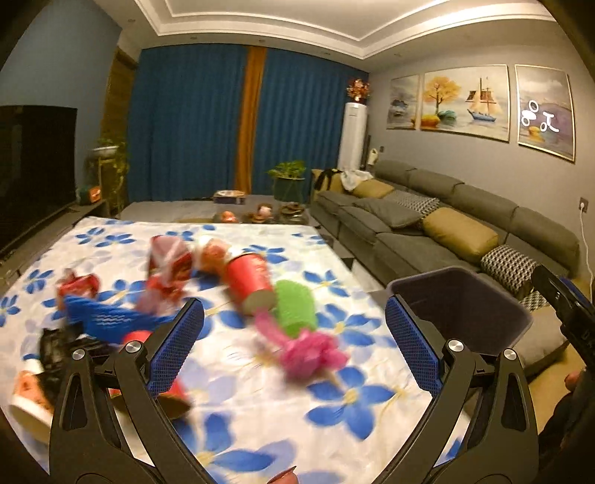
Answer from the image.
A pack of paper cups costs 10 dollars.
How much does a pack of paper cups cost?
A pack of paper cups costs 10 dollars.
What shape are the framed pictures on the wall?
Rectangular.
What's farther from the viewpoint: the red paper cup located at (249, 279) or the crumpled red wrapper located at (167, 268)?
red paper cup
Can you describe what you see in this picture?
A living room with a grey sofa, blue curtains and framed pictures, and in front a table with a blue-flowered cloth scattered with paper cups, wrappers and other litter.
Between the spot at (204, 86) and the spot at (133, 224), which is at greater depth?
spot at (204, 86)
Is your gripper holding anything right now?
No, the gripper is open and isn't holding anything.
